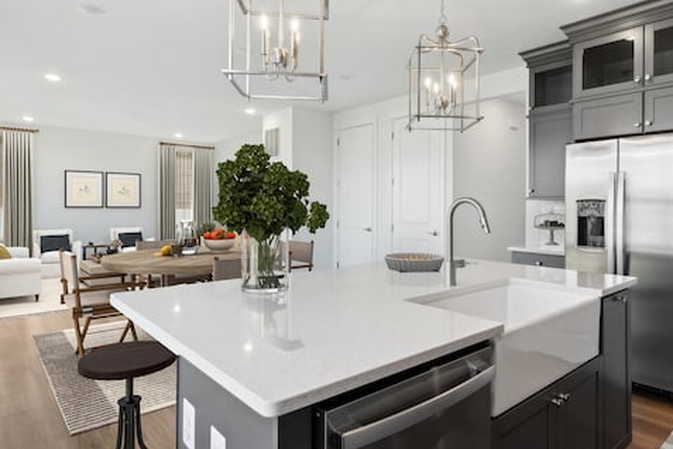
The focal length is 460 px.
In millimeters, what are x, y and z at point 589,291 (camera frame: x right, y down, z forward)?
(1044, 276, 1835)

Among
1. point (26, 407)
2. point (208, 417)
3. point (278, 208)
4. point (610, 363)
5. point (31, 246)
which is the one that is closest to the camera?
point (208, 417)

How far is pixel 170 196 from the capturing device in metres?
9.83

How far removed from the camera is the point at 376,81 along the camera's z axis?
16.0 ft

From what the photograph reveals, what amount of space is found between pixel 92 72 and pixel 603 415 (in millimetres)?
5174

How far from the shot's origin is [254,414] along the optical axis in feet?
3.15

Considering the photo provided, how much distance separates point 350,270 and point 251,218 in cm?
86

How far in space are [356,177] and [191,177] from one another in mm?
5214

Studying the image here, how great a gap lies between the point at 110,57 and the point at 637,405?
4.95m

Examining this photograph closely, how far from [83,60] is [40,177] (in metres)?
5.13

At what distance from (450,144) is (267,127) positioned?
307cm

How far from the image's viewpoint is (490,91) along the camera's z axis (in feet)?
15.1

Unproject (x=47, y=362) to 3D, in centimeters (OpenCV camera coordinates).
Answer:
(-223, 106, 379)

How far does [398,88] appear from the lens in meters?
5.17

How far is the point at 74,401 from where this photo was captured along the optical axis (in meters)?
3.03

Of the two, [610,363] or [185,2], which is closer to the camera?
[610,363]

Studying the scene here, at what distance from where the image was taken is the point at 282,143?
255 inches

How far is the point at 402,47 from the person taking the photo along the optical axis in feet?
12.7

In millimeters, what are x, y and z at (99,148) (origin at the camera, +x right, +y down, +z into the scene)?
(-4480, -1451, 9101)

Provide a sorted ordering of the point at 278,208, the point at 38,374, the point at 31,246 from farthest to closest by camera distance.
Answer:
the point at 31,246, the point at 38,374, the point at 278,208

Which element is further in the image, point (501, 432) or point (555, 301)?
point (555, 301)

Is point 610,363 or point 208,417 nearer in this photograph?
point 208,417

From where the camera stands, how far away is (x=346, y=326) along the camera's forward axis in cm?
127
